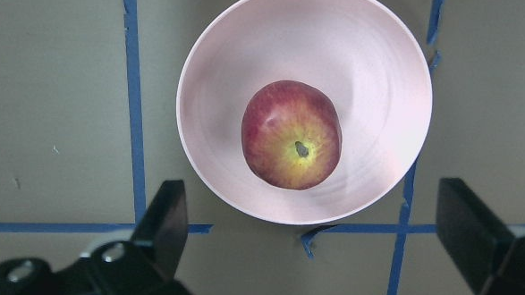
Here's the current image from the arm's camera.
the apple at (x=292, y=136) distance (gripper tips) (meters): 0.12
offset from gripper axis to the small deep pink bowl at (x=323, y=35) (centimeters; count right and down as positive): (2, -5)
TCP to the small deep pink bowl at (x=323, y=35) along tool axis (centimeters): 18
